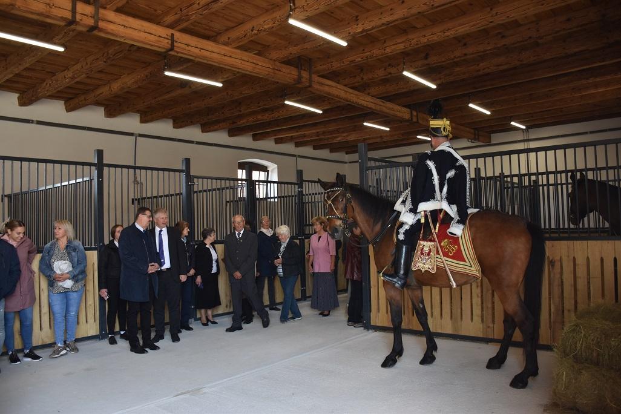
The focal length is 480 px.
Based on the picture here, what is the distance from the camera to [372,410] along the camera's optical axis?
2912 mm

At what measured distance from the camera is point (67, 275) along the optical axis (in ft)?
14.7

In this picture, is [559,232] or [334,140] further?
[334,140]

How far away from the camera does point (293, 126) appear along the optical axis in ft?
37.4

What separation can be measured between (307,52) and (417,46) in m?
1.56

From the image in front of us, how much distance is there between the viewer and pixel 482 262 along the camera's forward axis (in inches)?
138

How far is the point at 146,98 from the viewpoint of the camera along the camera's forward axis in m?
8.75

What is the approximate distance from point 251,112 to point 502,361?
7693 mm

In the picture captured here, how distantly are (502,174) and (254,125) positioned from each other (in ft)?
25.0

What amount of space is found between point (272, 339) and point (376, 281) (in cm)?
125

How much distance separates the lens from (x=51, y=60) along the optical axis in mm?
6996

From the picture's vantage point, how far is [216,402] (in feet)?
10.2

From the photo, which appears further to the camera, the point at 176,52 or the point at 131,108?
the point at 131,108

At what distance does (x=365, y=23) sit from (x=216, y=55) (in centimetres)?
195

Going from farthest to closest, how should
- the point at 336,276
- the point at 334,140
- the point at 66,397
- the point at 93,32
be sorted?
the point at 334,140 > the point at 336,276 > the point at 93,32 > the point at 66,397

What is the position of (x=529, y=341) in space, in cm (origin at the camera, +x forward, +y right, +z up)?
(328, 149, -92)

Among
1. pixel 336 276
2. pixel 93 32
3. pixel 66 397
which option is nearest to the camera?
pixel 66 397

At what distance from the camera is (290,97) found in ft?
28.5

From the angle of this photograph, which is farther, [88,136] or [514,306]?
[88,136]

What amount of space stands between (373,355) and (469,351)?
84cm

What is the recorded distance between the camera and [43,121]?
8.44 meters

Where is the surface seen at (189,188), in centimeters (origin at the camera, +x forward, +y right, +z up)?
(596, -149, 23)

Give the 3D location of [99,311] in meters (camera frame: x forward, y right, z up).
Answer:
(5.06, -2.22, -1.10)
